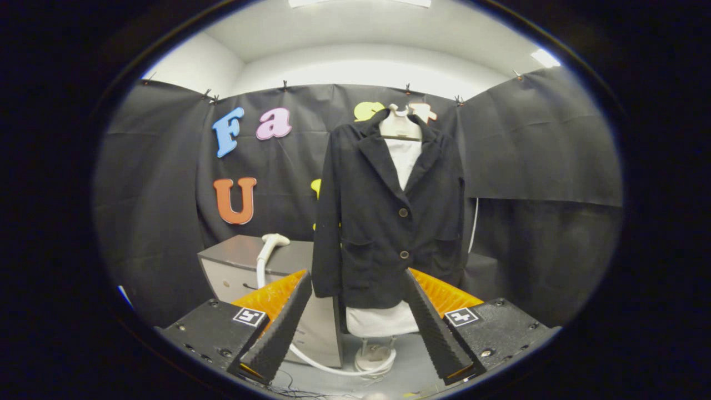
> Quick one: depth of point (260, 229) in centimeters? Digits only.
87.4
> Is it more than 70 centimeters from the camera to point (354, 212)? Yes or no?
no
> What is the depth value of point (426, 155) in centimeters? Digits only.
47.8
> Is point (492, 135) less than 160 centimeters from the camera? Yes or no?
yes
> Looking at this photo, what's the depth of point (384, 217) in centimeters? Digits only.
45.3
